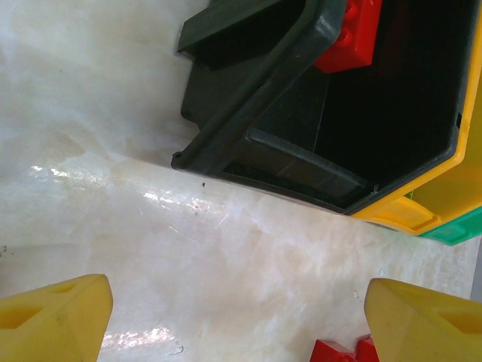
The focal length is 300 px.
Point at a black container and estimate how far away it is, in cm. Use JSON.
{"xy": [334, 142], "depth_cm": 18.8}
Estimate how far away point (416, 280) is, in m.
0.362
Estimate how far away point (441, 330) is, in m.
0.061
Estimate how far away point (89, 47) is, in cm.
10.8
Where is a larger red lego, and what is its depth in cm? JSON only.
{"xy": [352, 50], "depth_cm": 16.5}
